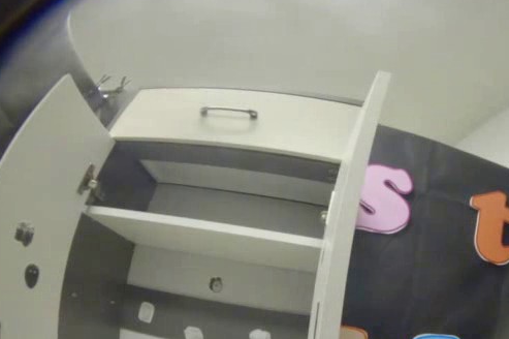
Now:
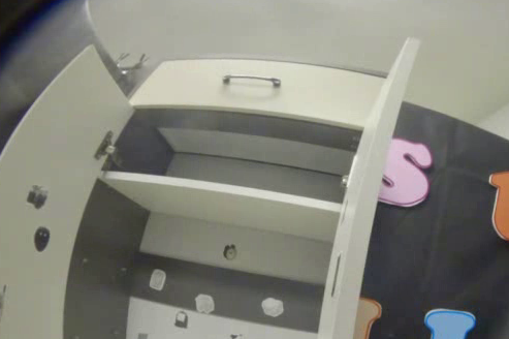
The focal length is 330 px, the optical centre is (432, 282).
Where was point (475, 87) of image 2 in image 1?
[454, 105]
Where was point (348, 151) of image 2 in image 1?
[326, 183]
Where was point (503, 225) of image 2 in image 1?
[485, 247]
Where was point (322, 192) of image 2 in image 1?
[303, 224]
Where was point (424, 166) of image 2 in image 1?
[405, 192]
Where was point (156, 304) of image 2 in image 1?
[146, 336]
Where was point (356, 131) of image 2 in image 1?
[333, 164]
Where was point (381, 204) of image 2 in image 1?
[361, 234]
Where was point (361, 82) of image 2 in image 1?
[337, 112]
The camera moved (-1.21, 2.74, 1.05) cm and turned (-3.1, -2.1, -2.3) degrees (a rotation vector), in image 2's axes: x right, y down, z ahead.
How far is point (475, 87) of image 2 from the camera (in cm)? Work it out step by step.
Match in image 1: (454, 105)
Lens distortion: too large to triangulate
Estimated depth ≈ 190.7 cm
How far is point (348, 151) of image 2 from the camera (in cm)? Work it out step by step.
Match in image 1: (326, 183)
Lens distortion: too large to triangulate
Estimated depth ≈ 57.5 cm
